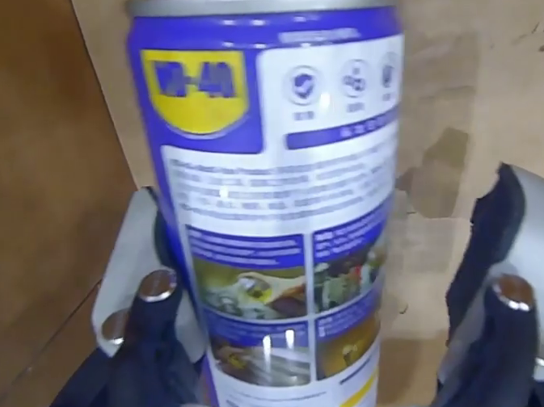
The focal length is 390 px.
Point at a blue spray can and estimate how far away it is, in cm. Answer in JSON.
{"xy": [276, 161], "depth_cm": 7.0}
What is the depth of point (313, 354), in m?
0.091
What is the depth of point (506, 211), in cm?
8.8
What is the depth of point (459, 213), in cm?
14.7
